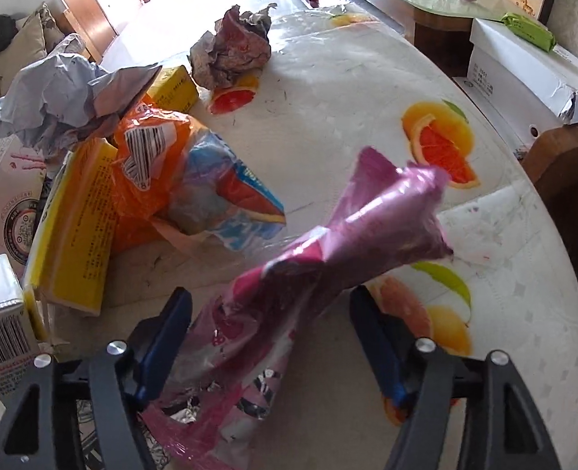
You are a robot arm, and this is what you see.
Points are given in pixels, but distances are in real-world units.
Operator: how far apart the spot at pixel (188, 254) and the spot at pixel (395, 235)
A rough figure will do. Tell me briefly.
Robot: It comes to 11 cm.
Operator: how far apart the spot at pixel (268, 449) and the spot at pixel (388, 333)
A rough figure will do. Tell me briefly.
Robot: It comes to 8 cm.
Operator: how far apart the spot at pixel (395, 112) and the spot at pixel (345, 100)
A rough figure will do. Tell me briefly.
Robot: It comes to 4 cm.
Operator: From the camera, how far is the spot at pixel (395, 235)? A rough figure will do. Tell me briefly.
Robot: Depth: 8 cm.
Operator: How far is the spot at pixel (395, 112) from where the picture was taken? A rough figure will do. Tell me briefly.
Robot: Roughly 16 cm from the viewpoint.
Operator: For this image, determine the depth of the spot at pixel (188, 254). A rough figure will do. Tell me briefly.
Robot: The depth is 15 cm.
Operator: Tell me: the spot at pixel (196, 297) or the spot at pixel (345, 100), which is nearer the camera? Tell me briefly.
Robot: The spot at pixel (196, 297) is the nearer one.
